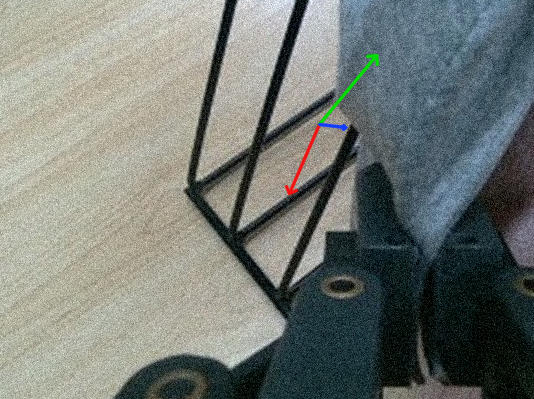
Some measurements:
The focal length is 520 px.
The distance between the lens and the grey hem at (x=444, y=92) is 7.2 cm.
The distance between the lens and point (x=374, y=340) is 6.1 cm.
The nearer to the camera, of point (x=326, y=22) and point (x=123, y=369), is point (x=123, y=369).
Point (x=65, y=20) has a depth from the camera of 29.0 cm.
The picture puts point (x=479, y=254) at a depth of 7.6 cm.
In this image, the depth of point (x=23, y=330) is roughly 21.1 cm.
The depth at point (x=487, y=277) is 7.6 cm.
